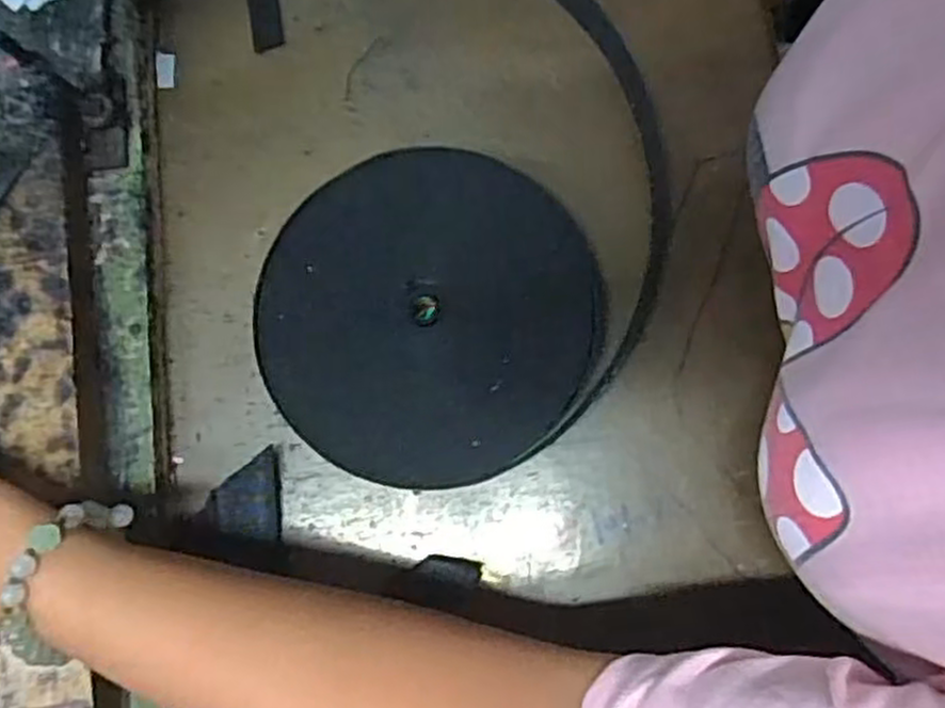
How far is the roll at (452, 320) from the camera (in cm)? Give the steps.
Opposite edges: (253, 318), (608, 318)
Actual span ≈ 16.8 cm
Apparent span = 608 − 253 = 355 px
Focal length ≈ 780 px
Depth = focal length × actual span ÷ apparent span = 780 × 16.8 ÷ 355 = 36.9 cm
